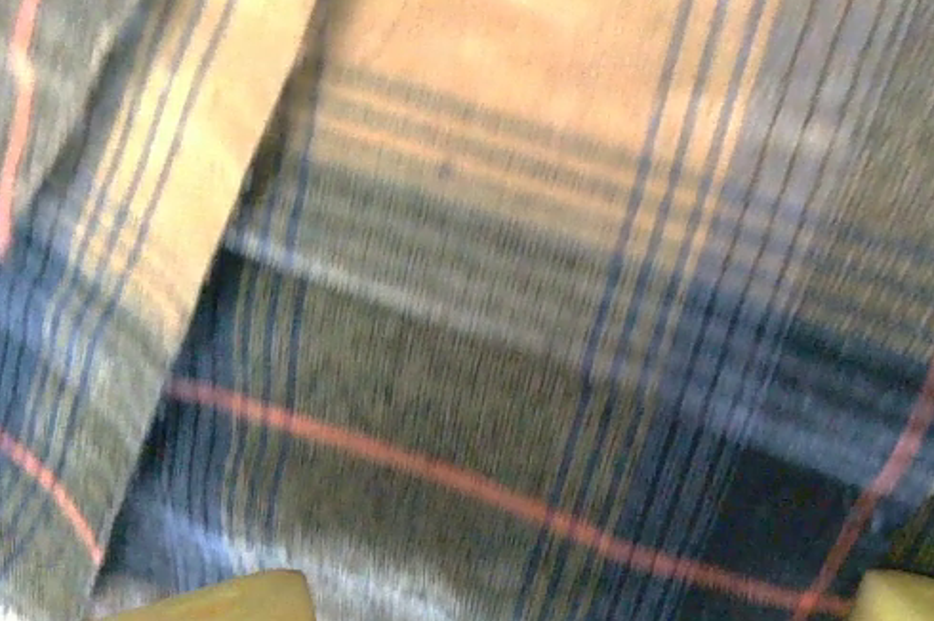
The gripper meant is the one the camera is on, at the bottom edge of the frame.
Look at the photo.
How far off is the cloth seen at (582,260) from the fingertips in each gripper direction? right by 0.0 inches; up by 1.7 inches; forward by 0.4 inches
